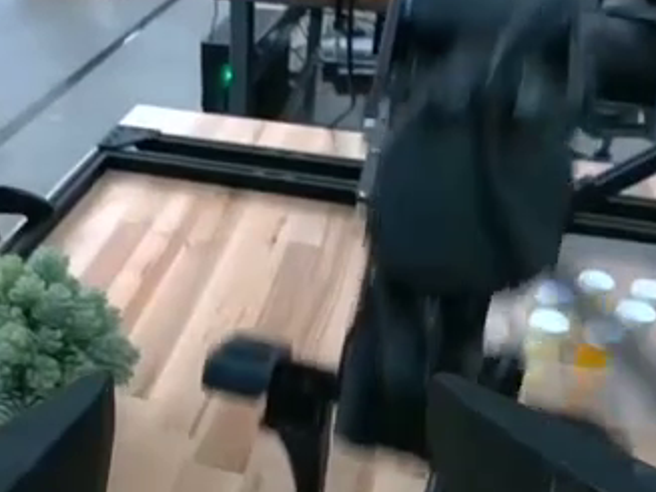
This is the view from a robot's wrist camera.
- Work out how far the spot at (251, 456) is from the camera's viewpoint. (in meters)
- Around 0.453 meters
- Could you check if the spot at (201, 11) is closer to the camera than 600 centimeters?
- Yes
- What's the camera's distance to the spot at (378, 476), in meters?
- Around 0.452 meters
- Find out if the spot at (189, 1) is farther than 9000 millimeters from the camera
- No
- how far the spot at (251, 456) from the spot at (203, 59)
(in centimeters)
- Around 198.3 centimeters
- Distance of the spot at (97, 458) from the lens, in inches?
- Around 3.5 inches
